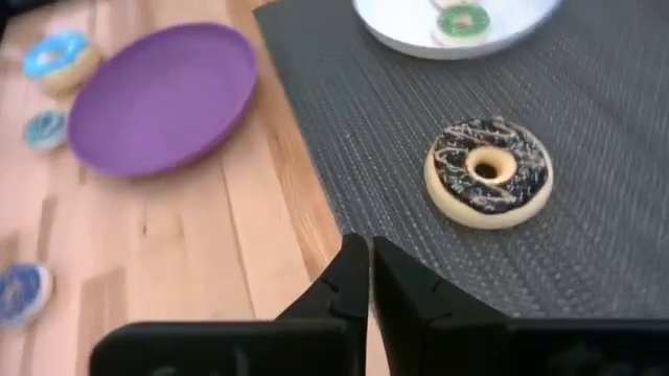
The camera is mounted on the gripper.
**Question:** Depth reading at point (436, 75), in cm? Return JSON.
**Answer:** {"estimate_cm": 31}

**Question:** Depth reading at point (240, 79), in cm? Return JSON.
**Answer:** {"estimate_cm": 34}

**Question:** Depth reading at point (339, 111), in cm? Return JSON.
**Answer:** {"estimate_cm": 31}

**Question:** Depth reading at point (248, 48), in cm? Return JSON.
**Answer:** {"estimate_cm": 34}

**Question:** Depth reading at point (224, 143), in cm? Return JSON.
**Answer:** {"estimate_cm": 32}

